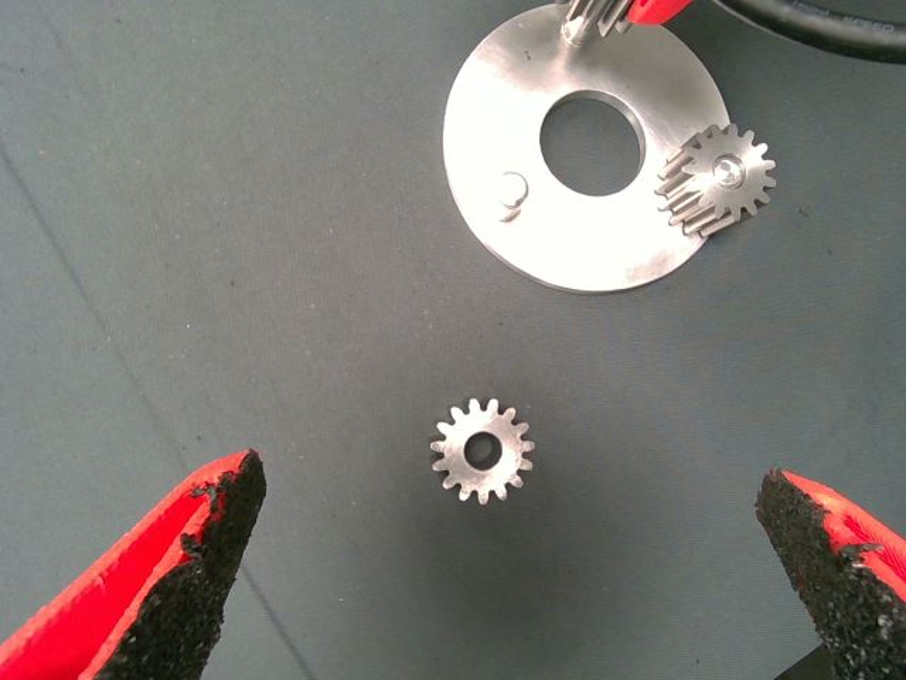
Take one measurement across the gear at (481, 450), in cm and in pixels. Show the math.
Actual size ≈ 3.6 cm
Edges: (443, 482), (515, 423)
Size in the image = sqrt((515 - 443)^2 + (482 - 423)^2) = 93 px
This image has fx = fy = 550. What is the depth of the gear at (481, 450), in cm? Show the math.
Distance = focal length * actual size / size in the image = 550 * 3.6 / 93 = 21.3 cm
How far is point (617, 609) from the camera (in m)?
0.24
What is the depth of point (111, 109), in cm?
23.4
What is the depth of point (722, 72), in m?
0.27
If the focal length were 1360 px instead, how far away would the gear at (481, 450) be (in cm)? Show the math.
Distance = focal length * actual size / size in the image = 1360 * 3.6 / 93 = 52.6 cm
